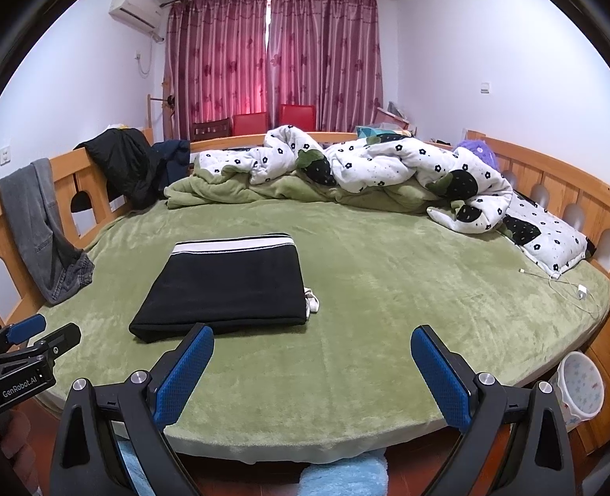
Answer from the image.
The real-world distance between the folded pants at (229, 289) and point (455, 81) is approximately 209.8 cm.
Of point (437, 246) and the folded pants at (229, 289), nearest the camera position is the folded pants at (229, 289).
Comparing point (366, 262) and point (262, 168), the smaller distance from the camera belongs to point (366, 262).
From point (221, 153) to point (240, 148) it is 10.6 cm.
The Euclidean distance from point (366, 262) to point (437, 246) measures 25.6 cm.
